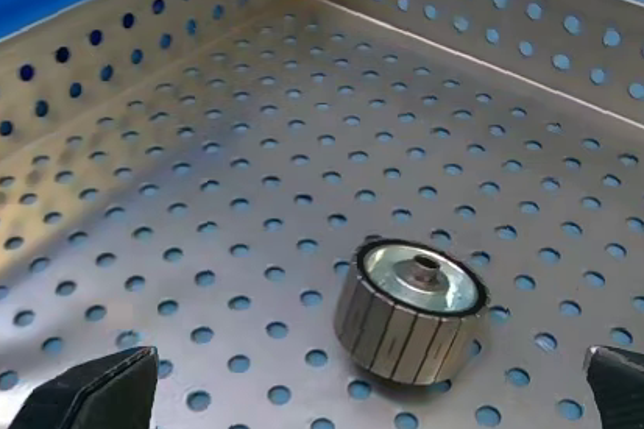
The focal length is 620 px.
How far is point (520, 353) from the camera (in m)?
0.17
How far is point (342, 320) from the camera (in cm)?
17.0
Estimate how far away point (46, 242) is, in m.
0.21
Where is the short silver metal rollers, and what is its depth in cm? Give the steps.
Position in the image: (409, 317)
Edges: (342, 293), (474, 337)
Size in pixels = sqrt((474 - 342)^2 + (337 - 293)^2) = 139 px
Actual size: about 3.6 cm
Distance from the camera = focal length * actual size / size in pixels = 620 * 3.6 / 139 = 16.1 cm
